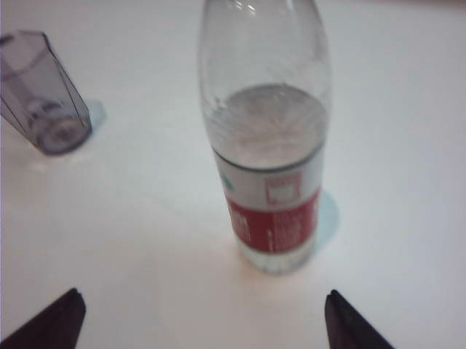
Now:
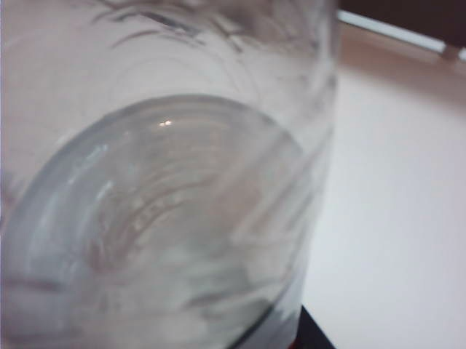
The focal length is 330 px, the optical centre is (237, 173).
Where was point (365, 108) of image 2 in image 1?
[386, 22]
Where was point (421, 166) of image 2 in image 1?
[441, 55]
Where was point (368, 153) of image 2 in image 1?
[391, 52]
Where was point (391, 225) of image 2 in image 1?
[416, 98]
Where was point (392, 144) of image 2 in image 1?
[413, 43]
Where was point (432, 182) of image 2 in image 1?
[453, 65]
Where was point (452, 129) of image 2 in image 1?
out of view
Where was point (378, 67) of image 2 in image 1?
out of view
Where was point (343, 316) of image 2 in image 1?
[378, 162]
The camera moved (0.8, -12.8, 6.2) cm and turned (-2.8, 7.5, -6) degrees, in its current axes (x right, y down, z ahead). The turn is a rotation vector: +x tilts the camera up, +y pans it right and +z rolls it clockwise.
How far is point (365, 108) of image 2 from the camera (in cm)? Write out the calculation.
In image 1: (386, 22)
Lens distortion: small
With the camera's turn undone = (386, 22) rotated by (2.8, -7.5, 6) degrees = (354, 24)
Disparity in y = 24 − 108 = -84 px
Pixels from centre = 24 − 173 = -149 px
Depth = (focal length × move down − pixels from centre × move ahead) / disparity = (330 × (-12.8) − (-149) × 6.2) / (-84) = (-4224 − (-923.8)) / (-84) = -3300.2 / (-84) = 39.3 cm
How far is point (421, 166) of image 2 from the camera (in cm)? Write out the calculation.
In image 1: (441, 55)
Lens distortion: small
With the camera's turn undone = (441, 55) rotated by (2.8, -7.5, 6) degrees = (399, 64)
Disparity in y = 64 − 166 = -102 px
Pixels from centre = 64 − 173 = -109 px
Depth = (focal length × move down − pixels from centre × move ahead) / disparity = (330 × (-12.8) − (-109) × 6.2) / (-102) = (-4224 − (-675.8)) / (-102) = -3548.2 / (-102) = 34.8 cm
